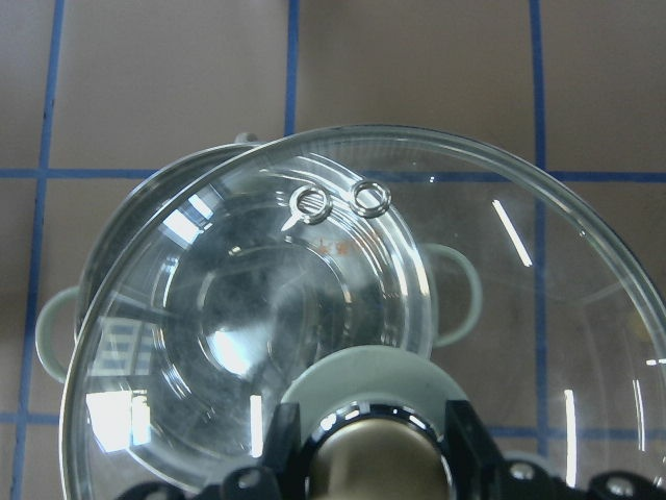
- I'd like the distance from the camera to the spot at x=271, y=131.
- 46.7 cm
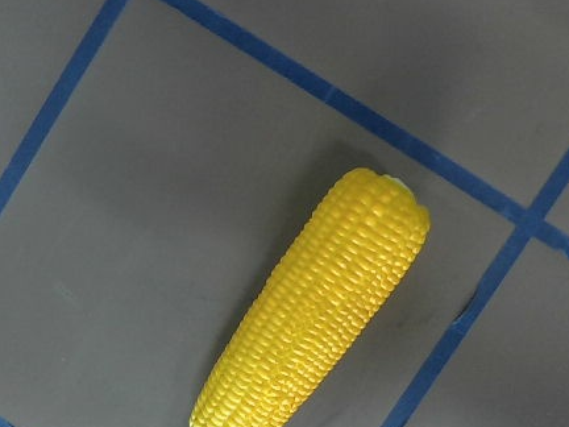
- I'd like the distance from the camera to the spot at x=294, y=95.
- 31.4 cm
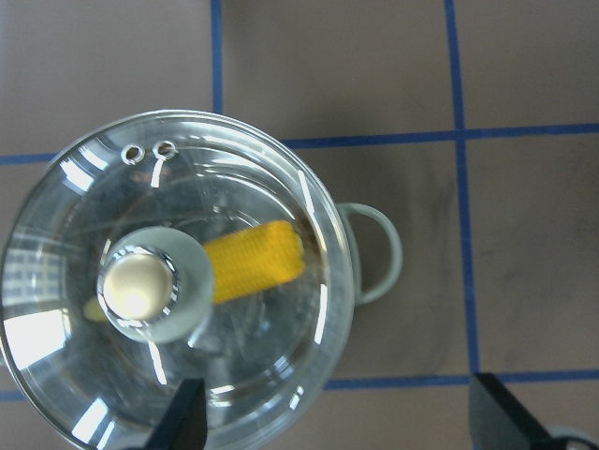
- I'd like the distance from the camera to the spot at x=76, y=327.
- 32.0 cm
